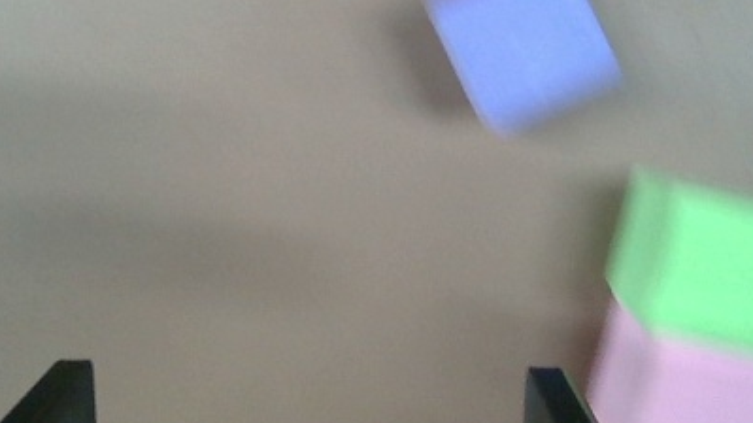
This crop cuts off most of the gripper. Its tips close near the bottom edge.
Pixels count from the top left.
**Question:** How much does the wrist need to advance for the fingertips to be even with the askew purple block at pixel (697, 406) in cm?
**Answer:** Approximately 14.2 centimetres.

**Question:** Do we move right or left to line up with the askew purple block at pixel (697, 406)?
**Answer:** Right, I think.

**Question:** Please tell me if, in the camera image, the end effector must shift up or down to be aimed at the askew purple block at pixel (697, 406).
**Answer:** Move the hand down.

